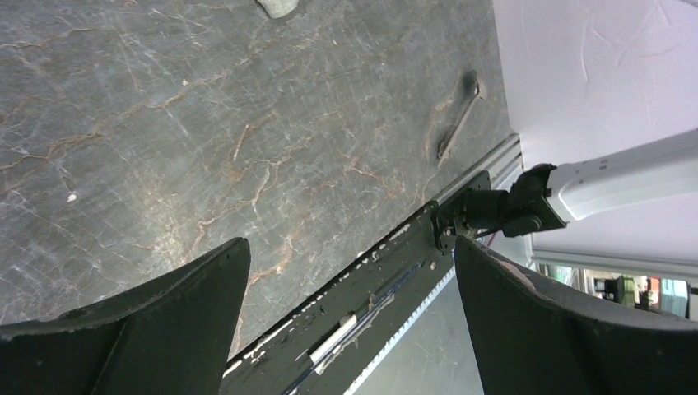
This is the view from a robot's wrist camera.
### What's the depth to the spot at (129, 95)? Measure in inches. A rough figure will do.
9 in

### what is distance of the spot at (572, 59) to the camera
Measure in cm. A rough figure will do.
66 cm

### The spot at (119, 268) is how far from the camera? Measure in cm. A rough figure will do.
23 cm

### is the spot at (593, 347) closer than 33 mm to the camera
nope

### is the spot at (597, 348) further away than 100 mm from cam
nope

